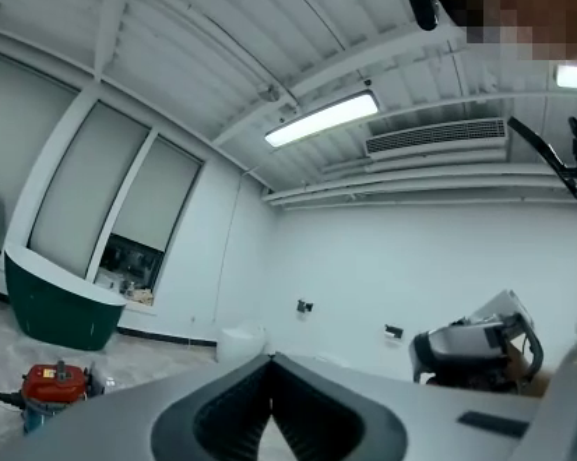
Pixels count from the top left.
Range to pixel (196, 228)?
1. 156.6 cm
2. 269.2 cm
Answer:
2
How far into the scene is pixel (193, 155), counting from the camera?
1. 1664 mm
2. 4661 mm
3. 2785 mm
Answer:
3
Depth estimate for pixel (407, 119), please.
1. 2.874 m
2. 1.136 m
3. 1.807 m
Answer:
3
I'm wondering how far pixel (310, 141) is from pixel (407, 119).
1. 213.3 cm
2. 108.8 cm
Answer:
2
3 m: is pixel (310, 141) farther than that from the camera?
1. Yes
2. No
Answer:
2
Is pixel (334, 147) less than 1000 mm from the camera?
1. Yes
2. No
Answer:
2
